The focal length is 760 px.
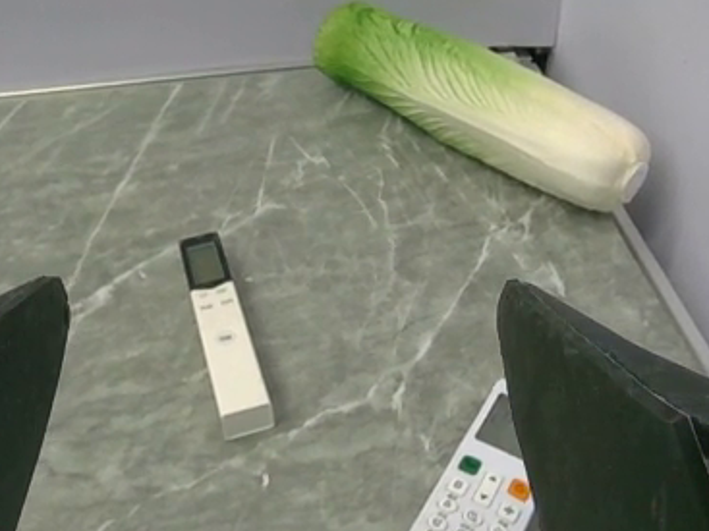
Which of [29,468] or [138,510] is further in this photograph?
[138,510]

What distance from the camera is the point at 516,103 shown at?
553 millimetres

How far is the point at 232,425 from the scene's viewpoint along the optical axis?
1.417ft

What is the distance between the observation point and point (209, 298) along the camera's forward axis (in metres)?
0.48

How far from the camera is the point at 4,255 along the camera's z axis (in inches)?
21.57

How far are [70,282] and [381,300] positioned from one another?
21.9cm

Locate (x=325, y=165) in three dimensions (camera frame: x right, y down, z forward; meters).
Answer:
(-0.024, -0.082, 0.617)

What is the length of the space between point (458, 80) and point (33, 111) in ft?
1.29

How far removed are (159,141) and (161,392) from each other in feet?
0.86

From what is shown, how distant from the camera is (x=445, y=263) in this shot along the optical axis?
1.762ft

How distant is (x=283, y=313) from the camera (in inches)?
19.93

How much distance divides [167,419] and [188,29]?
0.41 meters

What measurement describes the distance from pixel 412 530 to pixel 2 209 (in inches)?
16.03

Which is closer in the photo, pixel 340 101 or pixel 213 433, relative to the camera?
pixel 213 433

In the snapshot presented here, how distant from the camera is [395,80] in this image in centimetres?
61.2

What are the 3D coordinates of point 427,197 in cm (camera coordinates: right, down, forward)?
(5.5, -5.2, 58.5)

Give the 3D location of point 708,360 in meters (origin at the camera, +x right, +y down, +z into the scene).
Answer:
(0.214, 0.057, 0.480)

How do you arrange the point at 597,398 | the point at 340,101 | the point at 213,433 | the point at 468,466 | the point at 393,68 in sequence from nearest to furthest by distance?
the point at 597,398 → the point at 468,466 → the point at 213,433 → the point at 393,68 → the point at 340,101

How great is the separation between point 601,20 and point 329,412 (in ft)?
1.36

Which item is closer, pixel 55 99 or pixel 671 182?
pixel 671 182

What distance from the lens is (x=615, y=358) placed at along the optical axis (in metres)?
0.10

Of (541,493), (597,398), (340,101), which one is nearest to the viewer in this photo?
(597,398)

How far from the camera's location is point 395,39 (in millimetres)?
613
